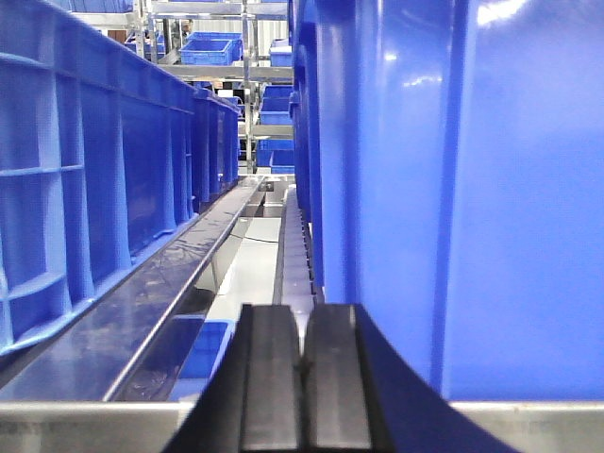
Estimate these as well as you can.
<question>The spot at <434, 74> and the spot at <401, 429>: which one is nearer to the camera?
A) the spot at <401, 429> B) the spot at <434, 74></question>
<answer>A</answer>
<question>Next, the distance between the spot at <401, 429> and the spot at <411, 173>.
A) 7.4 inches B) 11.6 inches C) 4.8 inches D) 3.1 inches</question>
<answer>C</answer>
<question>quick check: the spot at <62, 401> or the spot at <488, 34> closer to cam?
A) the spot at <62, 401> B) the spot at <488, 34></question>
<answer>B</answer>
